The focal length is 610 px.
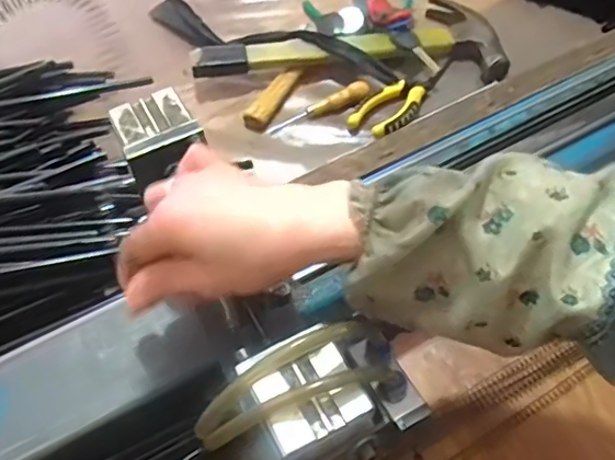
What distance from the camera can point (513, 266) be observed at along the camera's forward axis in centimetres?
29.5

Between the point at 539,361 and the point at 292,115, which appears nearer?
the point at 539,361

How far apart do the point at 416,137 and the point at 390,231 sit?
0.328 metres

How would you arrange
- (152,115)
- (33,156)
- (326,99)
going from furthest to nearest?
(326,99) → (33,156) → (152,115)

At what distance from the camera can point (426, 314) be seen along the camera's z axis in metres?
0.321

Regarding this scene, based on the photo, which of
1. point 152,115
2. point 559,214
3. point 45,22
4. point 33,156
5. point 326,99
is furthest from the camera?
point 45,22

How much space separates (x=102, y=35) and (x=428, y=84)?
1.290ft

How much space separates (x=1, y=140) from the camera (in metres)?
0.577

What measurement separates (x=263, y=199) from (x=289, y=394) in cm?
10.4

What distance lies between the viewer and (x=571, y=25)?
727 millimetres

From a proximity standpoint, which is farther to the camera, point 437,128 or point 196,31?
point 196,31

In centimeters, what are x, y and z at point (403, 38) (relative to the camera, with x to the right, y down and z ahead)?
(10.8, -21.4, 68.5)

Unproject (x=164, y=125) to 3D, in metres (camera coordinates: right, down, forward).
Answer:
(-0.101, -0.074, 0.434)

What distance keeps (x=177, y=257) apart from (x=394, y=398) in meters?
0.144

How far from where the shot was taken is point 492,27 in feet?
2.288

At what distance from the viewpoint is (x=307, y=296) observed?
432 millimetres

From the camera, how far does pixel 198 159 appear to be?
15.26 inches

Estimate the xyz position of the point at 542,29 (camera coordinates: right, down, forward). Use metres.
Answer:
(0.275, -0.236, 0.719)

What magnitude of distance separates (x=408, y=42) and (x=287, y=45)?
134 mm

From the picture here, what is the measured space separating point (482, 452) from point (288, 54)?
0.445 m

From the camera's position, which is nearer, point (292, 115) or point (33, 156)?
point (33, 156)

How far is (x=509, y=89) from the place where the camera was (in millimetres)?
643

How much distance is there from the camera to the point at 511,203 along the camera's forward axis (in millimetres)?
309
